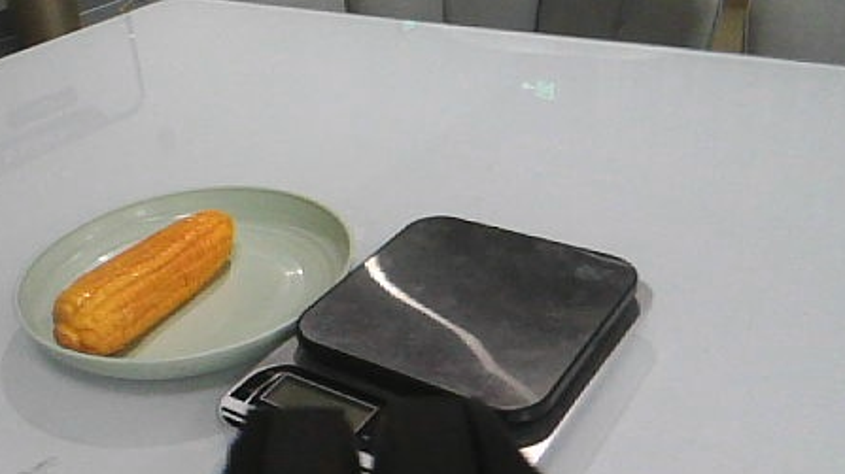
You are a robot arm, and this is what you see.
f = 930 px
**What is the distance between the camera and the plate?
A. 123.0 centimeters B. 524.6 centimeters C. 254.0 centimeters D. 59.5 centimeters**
D.

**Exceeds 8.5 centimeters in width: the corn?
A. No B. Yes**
A.

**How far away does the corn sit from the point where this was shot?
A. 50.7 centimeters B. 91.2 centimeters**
A.

